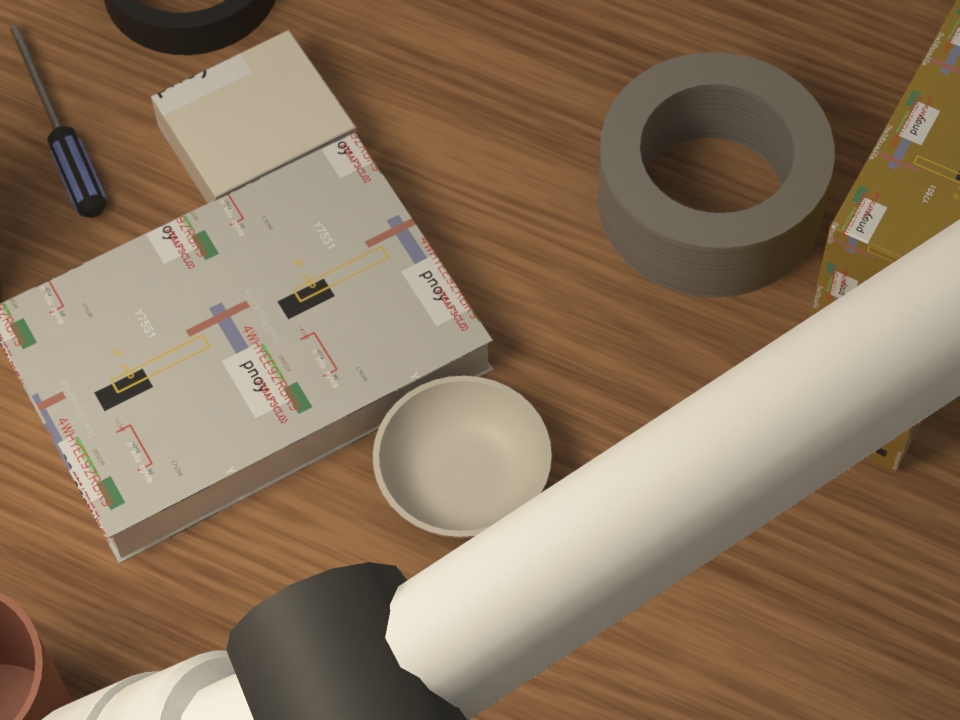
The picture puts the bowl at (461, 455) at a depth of 42.7 in.
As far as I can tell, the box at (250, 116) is 45.3 in from the camera.
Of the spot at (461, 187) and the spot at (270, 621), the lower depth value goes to the spot at (270, 621).
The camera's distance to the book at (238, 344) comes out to 42.8 in.
